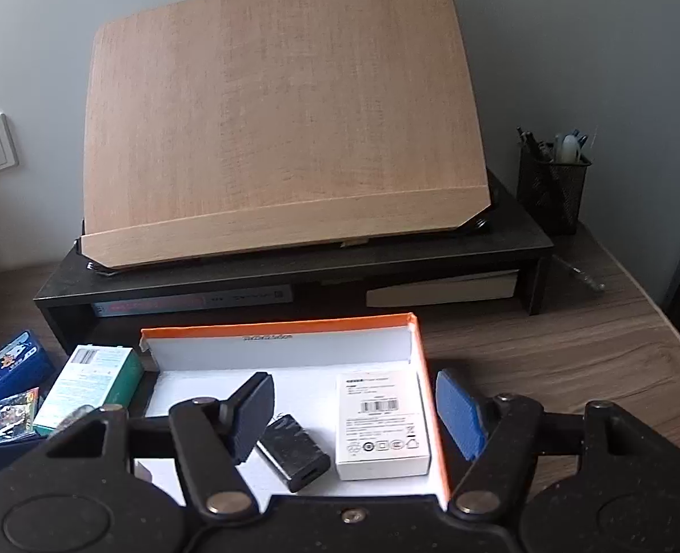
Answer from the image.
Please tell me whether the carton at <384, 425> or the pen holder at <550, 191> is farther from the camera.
The pen holder, it's more distant.
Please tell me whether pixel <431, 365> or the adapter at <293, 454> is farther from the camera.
Pixel <431, 365>, it's more distant.
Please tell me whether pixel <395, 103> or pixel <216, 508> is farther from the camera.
Pixel <395, 103>, it's more distant.
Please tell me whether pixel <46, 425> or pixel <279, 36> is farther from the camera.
Pixel <279, 36>, it's more distant.
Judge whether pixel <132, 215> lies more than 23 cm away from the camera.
yes
